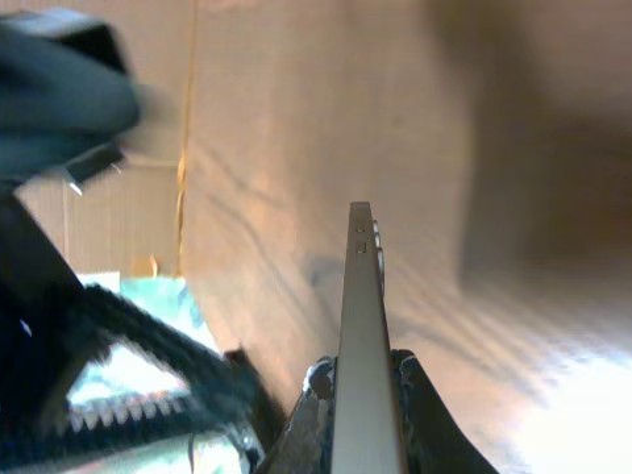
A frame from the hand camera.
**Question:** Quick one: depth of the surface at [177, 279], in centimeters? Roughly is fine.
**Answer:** approx. 84 cm

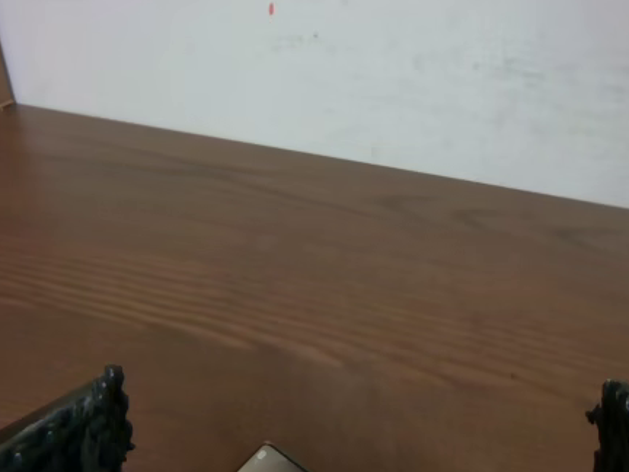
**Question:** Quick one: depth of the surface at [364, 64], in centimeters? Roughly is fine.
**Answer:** approx. 56 cm

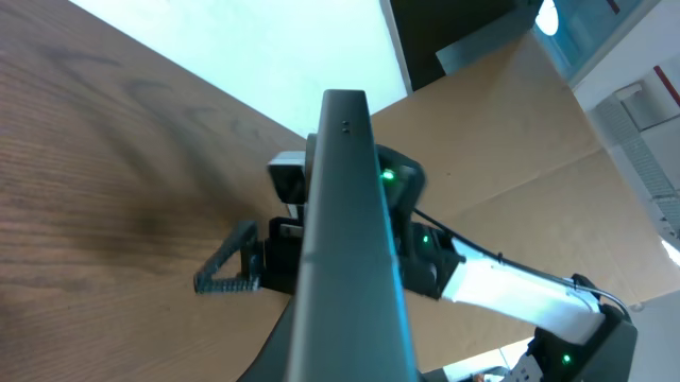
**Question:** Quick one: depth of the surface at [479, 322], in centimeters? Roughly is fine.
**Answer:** approx. 91 cm

